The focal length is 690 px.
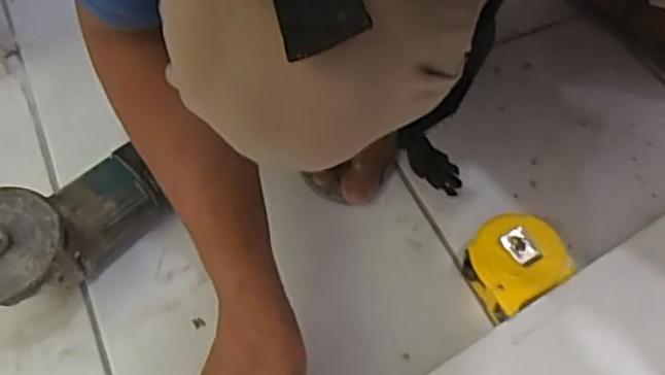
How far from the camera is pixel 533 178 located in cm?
63.5

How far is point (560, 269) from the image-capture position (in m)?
0.548

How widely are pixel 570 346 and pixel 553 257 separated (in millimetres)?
74

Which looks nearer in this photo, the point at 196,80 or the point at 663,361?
the point at 196,80

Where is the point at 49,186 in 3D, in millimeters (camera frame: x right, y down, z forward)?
(-259, 0, 633)

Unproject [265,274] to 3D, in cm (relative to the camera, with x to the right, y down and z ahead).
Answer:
(-4.6, 5.9, 47.1)

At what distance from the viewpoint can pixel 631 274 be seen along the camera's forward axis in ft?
1.781

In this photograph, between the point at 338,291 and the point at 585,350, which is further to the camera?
the point at 338,291

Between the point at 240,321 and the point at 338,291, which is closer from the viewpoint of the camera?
the point at 240,321

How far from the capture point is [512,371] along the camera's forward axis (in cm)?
50.6

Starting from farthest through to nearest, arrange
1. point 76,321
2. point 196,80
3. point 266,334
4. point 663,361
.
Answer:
point 76,321 → point 663,361 → point 266,334 → point 196,80

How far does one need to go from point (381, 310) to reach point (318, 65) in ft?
1.075

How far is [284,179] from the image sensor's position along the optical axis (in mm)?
635

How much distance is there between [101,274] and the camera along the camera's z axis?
57.9 cm

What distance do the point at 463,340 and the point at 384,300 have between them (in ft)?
0.240

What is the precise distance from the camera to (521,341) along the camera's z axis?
51.9cm

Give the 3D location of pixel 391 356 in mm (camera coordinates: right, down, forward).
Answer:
(47, 135, 551)

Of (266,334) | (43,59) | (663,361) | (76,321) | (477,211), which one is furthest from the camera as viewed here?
(43,59)

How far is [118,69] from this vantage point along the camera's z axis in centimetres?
46.6

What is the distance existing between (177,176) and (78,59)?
1.036 feet

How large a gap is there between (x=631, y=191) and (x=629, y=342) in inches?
6.98

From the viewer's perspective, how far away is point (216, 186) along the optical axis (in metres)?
0.467

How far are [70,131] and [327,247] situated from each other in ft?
0.926
